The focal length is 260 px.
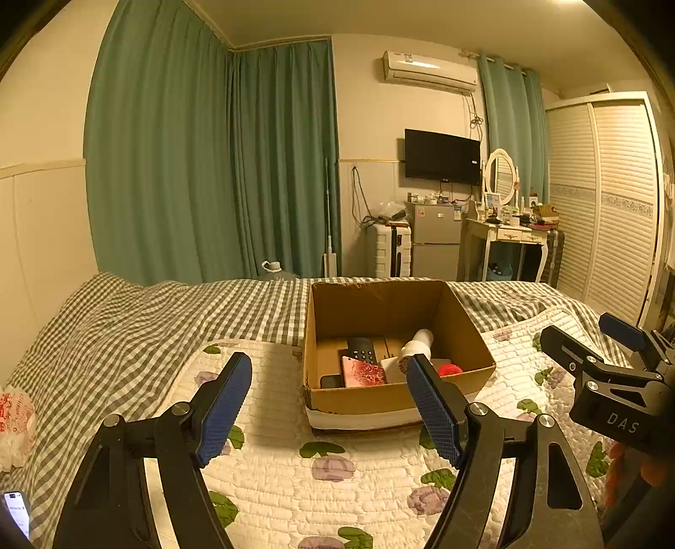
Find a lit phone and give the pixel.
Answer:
(17,511)

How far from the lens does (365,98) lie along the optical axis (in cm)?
179.2

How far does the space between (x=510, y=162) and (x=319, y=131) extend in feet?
5.864

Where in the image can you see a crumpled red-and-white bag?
[15,422]

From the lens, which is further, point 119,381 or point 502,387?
point 502,387

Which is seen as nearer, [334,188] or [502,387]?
[502,387]

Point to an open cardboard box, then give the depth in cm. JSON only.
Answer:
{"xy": [397, 397], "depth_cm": 24.4}

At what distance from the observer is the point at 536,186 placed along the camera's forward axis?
1.830 metres

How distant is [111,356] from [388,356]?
1.499ft

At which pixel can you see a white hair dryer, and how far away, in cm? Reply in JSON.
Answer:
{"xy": [418, 343], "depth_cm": 33.9}

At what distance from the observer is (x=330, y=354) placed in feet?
1.339

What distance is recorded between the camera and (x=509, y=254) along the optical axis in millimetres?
2062

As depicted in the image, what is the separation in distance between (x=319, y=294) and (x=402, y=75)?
227.8cm

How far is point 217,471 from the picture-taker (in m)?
0.206

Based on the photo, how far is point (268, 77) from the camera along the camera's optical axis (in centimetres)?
175.0

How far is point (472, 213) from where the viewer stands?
6.377ft

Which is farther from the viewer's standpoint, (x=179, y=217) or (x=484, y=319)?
(x=179, y=217)

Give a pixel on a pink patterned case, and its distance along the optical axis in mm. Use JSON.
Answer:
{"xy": [364, 372], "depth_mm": 331}

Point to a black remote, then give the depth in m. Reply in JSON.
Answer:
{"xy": [362, 349], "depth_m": 0.391}

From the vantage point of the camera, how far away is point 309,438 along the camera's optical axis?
10.96 inches

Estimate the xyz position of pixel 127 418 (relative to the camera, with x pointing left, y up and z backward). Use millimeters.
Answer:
(228, -147, -202)

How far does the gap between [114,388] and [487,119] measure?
2.940m

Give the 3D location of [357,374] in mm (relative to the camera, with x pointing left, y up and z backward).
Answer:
(-39, -110, -323)
